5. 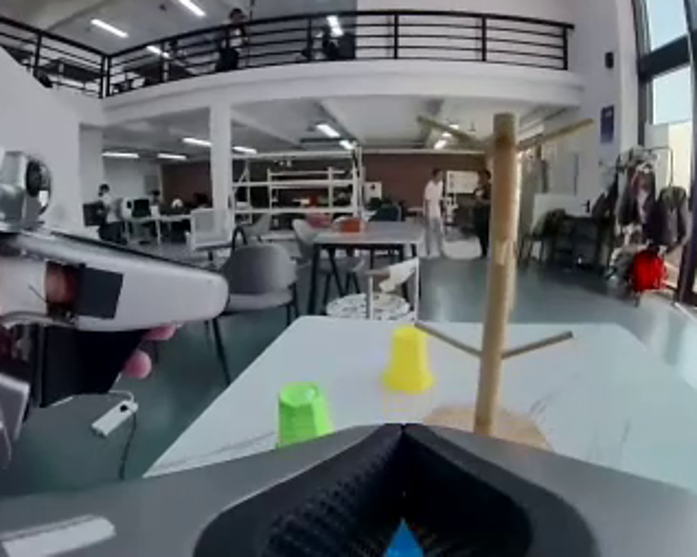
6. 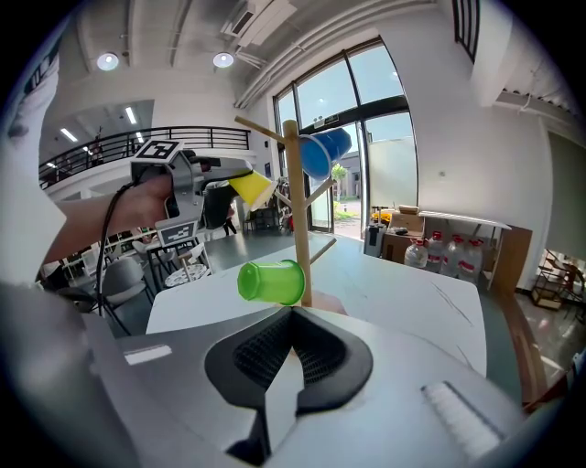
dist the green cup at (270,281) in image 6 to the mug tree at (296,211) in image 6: 10 centimetres
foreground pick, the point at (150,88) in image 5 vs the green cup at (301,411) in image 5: The green cup at (301,411) in image 5
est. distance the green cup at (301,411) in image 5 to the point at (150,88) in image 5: 643 centimetres
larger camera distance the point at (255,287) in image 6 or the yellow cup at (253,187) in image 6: The yellow cup at (253,187) in image 6
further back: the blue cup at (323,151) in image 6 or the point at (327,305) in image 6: The point at (327,305) in image 6
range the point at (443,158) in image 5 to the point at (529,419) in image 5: 708 centimetres
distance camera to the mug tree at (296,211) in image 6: 19 centimetres
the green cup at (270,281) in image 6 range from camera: 17 centimetres
